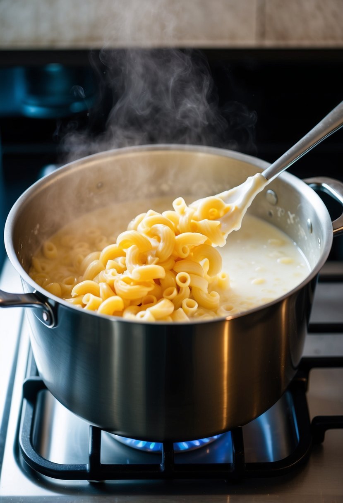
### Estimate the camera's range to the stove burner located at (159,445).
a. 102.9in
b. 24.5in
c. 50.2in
b. 24.5in

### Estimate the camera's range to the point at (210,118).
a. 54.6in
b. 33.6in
b. 33.6in

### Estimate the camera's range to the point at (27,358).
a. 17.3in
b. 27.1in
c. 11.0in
b. 27.1in

